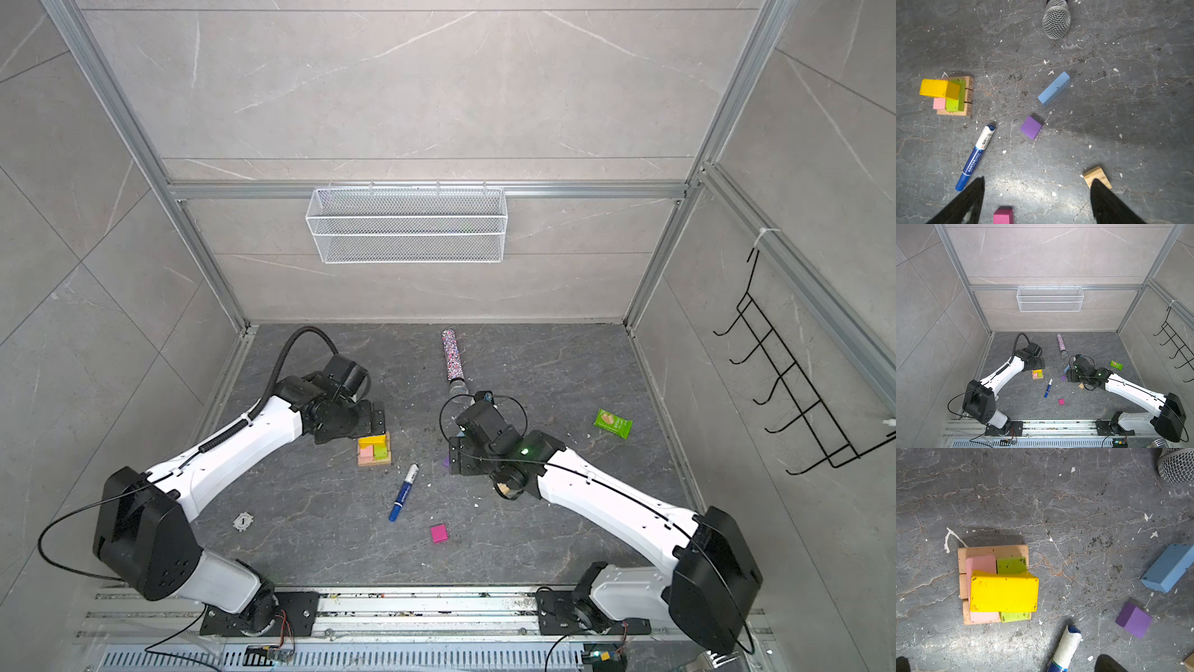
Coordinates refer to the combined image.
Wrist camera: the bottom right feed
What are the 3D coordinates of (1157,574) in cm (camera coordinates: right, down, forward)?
(13.1, 1.7, 26.7)

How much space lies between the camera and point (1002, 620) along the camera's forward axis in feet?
0.62

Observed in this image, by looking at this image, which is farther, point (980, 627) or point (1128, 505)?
point (1128, 505)

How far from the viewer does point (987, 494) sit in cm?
19.8

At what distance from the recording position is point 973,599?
14.5cm

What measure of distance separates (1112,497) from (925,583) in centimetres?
23.7

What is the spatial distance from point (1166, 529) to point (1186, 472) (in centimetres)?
6.9

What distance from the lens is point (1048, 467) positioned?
0.22m

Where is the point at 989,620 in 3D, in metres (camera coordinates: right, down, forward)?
(-0.056, 0.056, 0.183)

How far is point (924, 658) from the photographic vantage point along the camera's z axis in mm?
189

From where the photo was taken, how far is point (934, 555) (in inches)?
7.22

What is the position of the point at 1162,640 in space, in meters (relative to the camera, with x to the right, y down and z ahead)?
(0.154, 0.103, 0.304)

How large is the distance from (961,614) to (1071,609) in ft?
0.44

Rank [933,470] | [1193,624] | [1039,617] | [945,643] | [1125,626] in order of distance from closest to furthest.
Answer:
1. [933,470]
2. [945,643]
3. [1039,617]
4. [1125,626]
5. [1193,624]

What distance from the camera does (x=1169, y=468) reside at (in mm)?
245

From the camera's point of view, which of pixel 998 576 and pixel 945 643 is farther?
pixel 945 643

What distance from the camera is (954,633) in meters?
0.20

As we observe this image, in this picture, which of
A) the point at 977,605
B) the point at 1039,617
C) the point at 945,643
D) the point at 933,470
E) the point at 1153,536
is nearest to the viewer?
the point at 977,605

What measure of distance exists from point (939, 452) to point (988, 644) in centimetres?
20.5

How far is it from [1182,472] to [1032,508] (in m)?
0.16

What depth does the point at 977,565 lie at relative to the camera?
17.4cm

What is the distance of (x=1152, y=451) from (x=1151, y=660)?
0.26 meters

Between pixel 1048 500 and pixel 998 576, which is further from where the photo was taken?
pixel 1048 500
